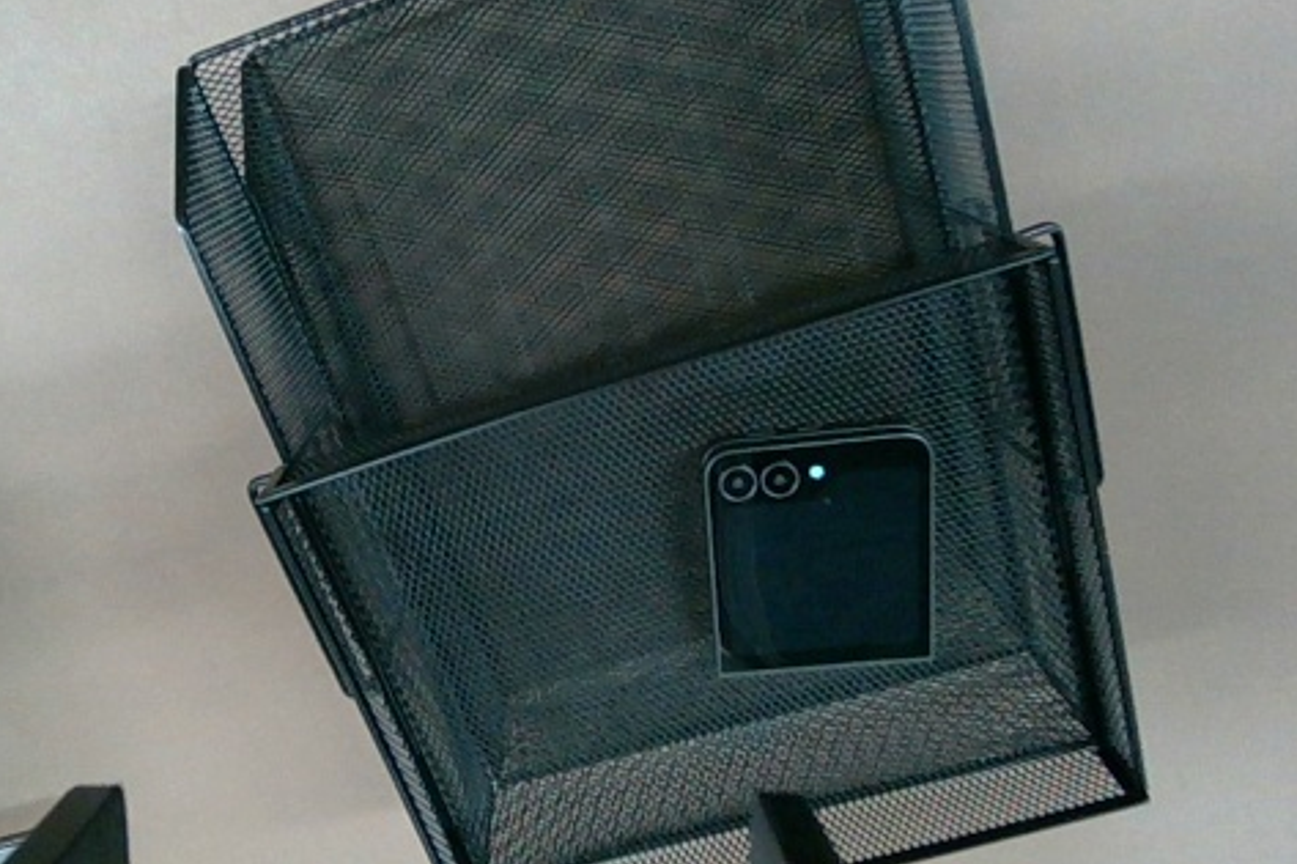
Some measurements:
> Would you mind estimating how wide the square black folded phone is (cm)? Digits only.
7.0
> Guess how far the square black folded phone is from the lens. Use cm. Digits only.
34.1
